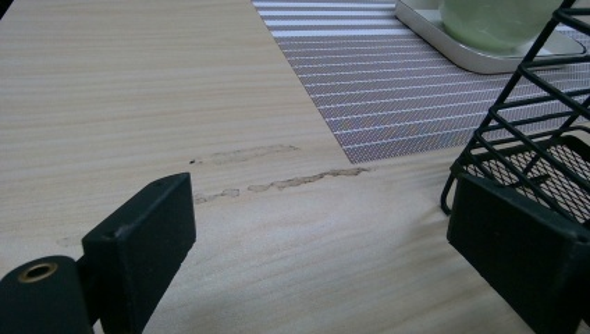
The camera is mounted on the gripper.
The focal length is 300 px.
What's the distance to the surface at (149,203) from the camera position?
A. 29.6 centimeters
B. 7.1 centimeters
C. 14.5 centimeters

B. 7.1 centimeters

What's the distance to the surface at (205,299) from the camera position?
A. 11.2 centimeters
B. 5.8 centimeters

A. 11.2 centimeters

What's the distance to the surface at (482,213) from the camera position?
A. 12.4 centimeters
B. 7.6 centimeters

B. 7.6 centimeters

What's the distance to the surface at (71,141) from the camera position?
A. 26.0 centimeters
B. 15.5 centimeters
C. 43.4 centimeters

B. 15.5 centimeters

What's the distance to the surface at (505,292) from the camera position?
A. 3.9 centimeters
B. 1.2 centimeters
C. 2.2 centimeters
D. 7.2 centimeters

D. 7.2 centimeters

What's the distance to the surface at (312,280) from the camera position?
A. 2.8 centimeters
B. 7.4 centimeters
C. 12.2 centimeters
D. 4.5 centimeters

C. 12.2 centimeters

What's the distance to the surface at (272,227) from the camera position?
A. 13.6 centimeters
B. 2.2 centimeters
C. 7.4 centimeters
D. 4.0 centimeters

A. 13.6 centimeters

how far apart the surface at (312,280) and the surface at (482,213)
A. 7.0 centimeters
B. 3.8 centimeters

A. 7.0 centimeters

